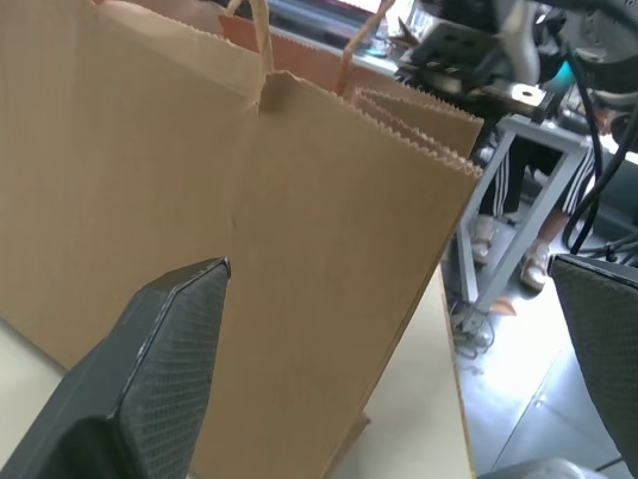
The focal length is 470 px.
Tell me how far into the scene the spot at pixel (83, 275) sits, measured from the camera. Use inches. Leave out the unit.
Answer:
7.8
Let me know the depth of the spot at pixel (370, 379). Use inches. Leave out the unit.
Answer:
6.2
Depth reading at the spot at pixel (217, 288), in inches? Leave out the unit.
Answer:
3.7
Find the real distance, not the image one, between the spot at pixel (73, 317) and the spot at pixel (370, 379). Use inches. Leave out the unit.
Answer:
5.5
Checking: how far is the spot at pixel (312, 213) from my camera right now, in inches? Leave out the unit.
Answer:
5.7
What's the depth to the spot at pixel (624, 385), in inches? Leave out the unit.
Answer:
2.9
